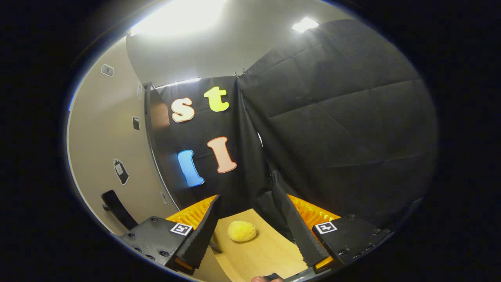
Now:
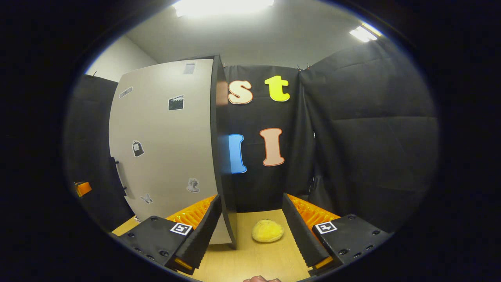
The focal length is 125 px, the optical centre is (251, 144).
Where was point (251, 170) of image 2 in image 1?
[208, 180]
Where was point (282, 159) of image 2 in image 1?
[234, 164]
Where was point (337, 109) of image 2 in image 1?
[272, 107]
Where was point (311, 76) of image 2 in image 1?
[246, 80]
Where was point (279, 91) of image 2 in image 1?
[218, 102]
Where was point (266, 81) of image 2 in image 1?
[205, 94]
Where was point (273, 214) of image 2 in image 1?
[244, 214]
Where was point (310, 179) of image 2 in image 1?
[267, 176]
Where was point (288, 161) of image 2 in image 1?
[241, 164]
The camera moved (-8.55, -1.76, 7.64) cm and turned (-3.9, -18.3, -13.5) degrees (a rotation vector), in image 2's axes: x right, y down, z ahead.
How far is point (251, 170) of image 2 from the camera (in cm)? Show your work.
In image 1: (208, 180)
Lens distortion: too large to triangulate
Estimated depth ≈ 93.2 cm
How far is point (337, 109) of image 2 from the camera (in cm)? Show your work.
In image 1: (272, 107)
Lens distortion: too large to triangulate
Estimated depth ≈ 62.8 cm
